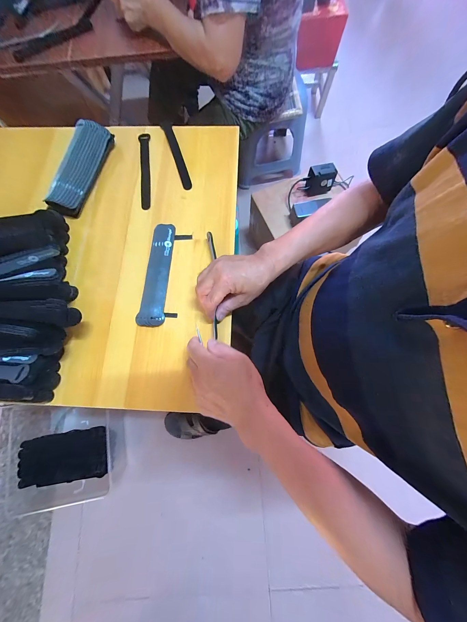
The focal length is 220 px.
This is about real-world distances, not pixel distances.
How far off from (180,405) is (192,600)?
2.769 ft

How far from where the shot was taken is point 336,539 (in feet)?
0.764

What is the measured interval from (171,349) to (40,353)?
0.634 ft

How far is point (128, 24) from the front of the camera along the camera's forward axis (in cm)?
52.3

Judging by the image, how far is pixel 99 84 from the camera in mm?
1159

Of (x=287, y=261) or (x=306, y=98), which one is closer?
(x=287, y=261)

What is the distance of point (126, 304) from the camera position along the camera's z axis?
41.3cm

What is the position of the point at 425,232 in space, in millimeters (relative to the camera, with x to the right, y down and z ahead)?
(168, -69, 197)

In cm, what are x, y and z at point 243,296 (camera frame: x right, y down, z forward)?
(1.5, -2.2, 35.5)

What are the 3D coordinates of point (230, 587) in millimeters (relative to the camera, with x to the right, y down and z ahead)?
(-9, 889, 722)

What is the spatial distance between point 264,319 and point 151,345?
8.97 inches

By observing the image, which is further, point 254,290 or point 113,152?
point 113,152

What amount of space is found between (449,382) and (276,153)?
1.272 meters

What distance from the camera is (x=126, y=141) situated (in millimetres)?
506

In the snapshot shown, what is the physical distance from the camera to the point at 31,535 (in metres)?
0.732

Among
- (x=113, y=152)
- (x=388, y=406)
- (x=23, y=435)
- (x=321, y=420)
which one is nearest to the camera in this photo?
(x=388, y=406)

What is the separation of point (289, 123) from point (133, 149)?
633mm

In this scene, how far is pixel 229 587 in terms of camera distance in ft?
2.369

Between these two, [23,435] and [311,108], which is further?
[311,108]

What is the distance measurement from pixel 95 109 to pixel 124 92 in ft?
2.349

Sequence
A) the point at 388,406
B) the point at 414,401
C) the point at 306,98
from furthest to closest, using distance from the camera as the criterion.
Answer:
the point at 306,98 → the point at 388,406 → the point at 414,401

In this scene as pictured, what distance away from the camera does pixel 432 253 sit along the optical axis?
7.42 inches

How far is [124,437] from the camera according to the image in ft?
2.620
